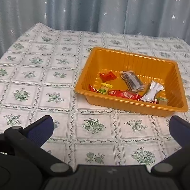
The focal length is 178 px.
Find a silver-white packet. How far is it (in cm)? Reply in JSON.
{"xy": [153, 91], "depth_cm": 48.9}
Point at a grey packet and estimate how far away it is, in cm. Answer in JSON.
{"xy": [132, 80], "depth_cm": 51.4}
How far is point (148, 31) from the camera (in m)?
0.927
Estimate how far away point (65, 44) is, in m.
0.698
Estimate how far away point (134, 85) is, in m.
0.503
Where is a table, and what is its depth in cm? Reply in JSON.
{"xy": [33, 90], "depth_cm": 46.3}
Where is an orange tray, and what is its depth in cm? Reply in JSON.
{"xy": [141, 60], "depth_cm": 55.3}
